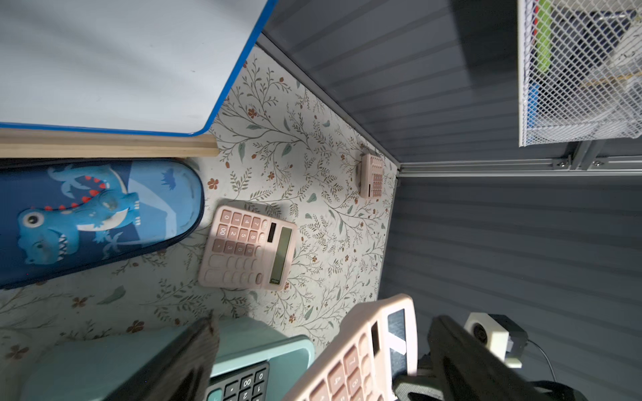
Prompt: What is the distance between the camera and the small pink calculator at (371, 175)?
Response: It's 63.3 centimetres away.

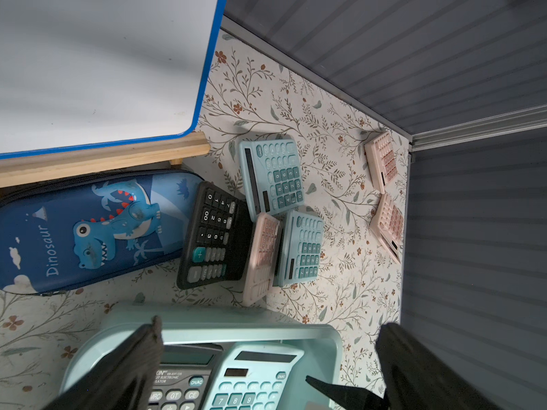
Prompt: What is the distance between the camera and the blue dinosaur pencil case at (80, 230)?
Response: It's 23.3 centimetres away.

